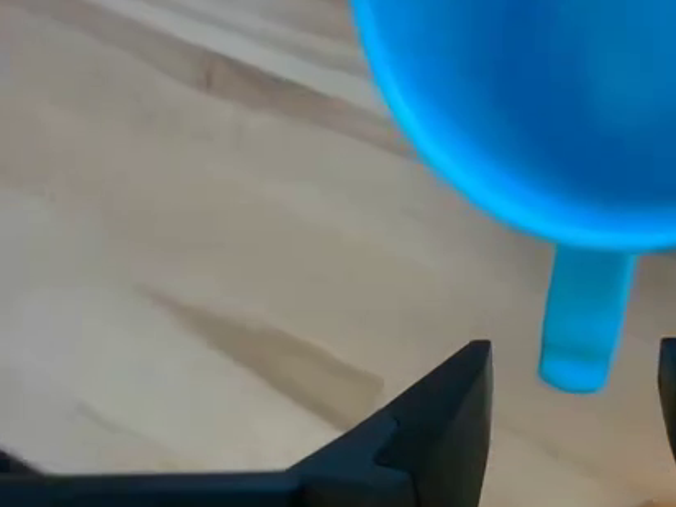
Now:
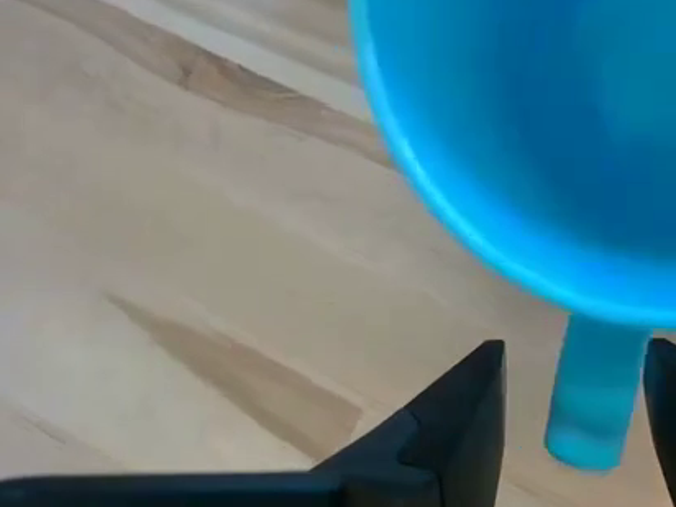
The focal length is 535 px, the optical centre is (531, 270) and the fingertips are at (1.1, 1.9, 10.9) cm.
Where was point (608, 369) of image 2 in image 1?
[593, 297]
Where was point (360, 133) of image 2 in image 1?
[371, 124]
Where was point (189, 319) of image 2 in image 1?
[216, 304]
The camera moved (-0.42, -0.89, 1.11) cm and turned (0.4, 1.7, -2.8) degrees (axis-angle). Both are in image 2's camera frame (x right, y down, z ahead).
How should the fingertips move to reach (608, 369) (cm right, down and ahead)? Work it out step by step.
In image 1: (593, 297)
Lens distortion: small
Corrected for the turn = (593, 297) rotated by (-0.4, -1.7, 2.8) degrees = (576, 303)
Disparity in y = 303 − 369 = -66 px
Pixels from centre = 303 − 270 = 33 px
Depth = (focal length × move down − pixels from centre × move ahead) ÷ disparity = (535 × (-0.89) − 33 × 1.11) ÷ (-66) = (-476.15 − 36.63) ÷ (-66) = -512.78 ÷ (-66) = 7.8 cm
Right of the camera = (x − centre x) × depth ÷ focal length = (608 − 531) × 7.8 ÷ 535 = 1.1 cm
Down from the camera = (y − centre y) × depth ÷ focal length = (369 − 270) × 7.8 ÷ 535 = 1.4 cm
Offset = (right, down, depth) − fingertips = (1.1, 1.4, 7.8) − (1.1, 1.9, 10.9) = (0.0, -0.5, -3.1) cm
Between the fingers? maybe
